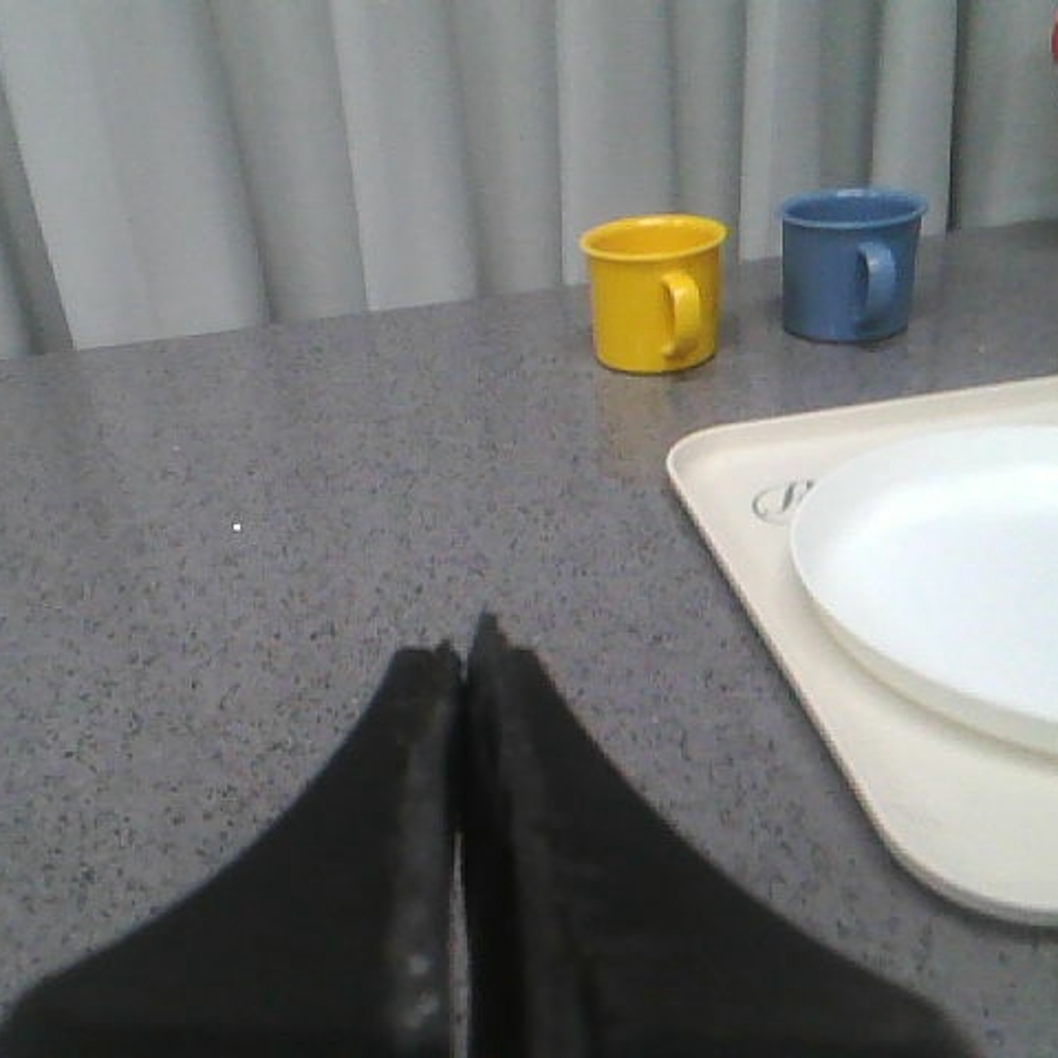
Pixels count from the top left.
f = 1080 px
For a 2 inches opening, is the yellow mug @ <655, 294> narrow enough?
No.

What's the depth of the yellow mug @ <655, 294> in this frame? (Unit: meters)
0.548 meters.

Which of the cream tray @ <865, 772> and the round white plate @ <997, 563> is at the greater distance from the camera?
The more distant is the round white plate.

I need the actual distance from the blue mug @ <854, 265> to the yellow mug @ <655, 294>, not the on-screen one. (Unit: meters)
Looks like 0.105 meters.

